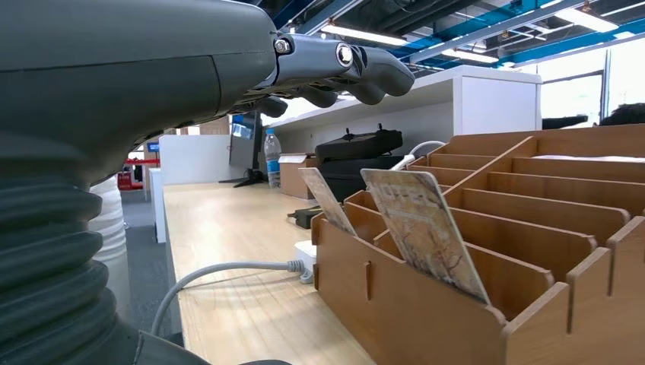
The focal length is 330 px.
Estimate the distance between the camera and the point at (487, 277).
(a) 4 centimeters
(b) 15 centimeters
(c) 10 centimeters
(d) 6 centimeters
b
How far away from the viewer does the point at (567, 332) sit?
(a) 12 centimeters
(b) 20 centimeters
a
In this picture, how far from the camera is the point at (584, 293)?
(a) 12 centimeters
(b) 24 centimeters
(c) 6 centimeters
a
Which is closer: the point at (584, 135), the point at (520, 252)?
(a) the point at (520, 252)
(b) the point at (584, 135)
a
